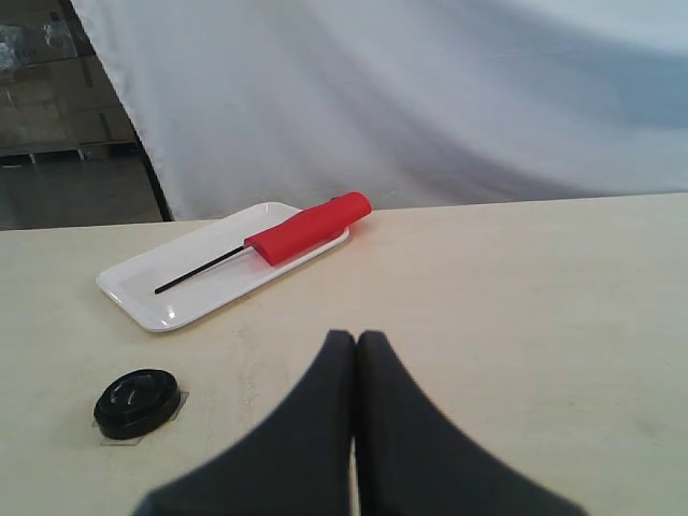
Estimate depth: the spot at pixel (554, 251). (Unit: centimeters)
54.4 cm.
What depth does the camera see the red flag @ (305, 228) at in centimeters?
61.4 cm.
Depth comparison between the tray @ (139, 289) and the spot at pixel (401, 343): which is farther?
The tray @ (139, 289).
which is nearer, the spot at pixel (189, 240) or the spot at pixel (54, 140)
The spot at pixel (189, 240).
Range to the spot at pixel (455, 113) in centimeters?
111.0 cm.
